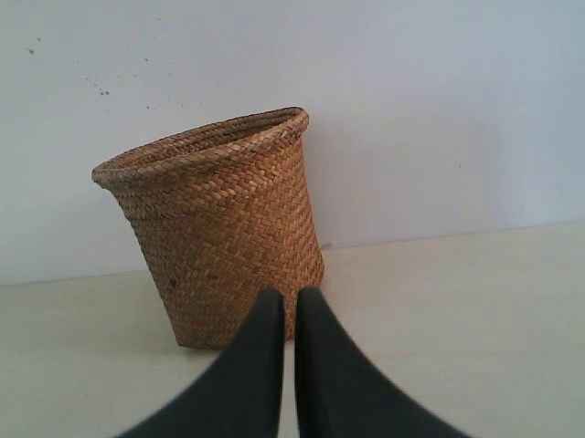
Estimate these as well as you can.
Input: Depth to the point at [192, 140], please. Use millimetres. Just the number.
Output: 652
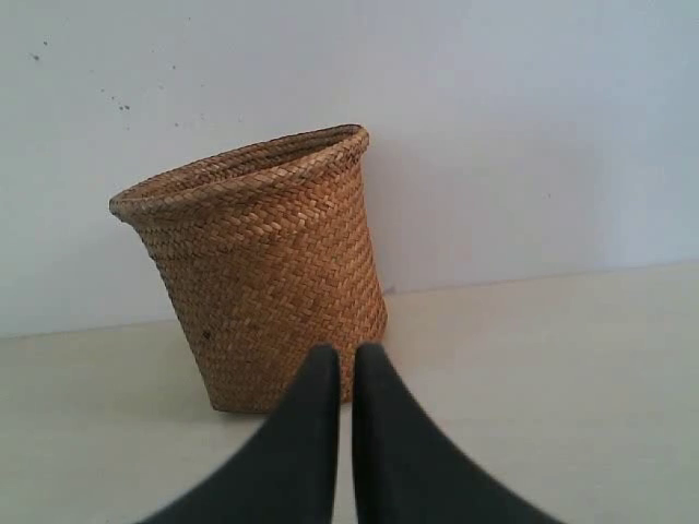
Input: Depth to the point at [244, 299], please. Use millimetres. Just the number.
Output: 468
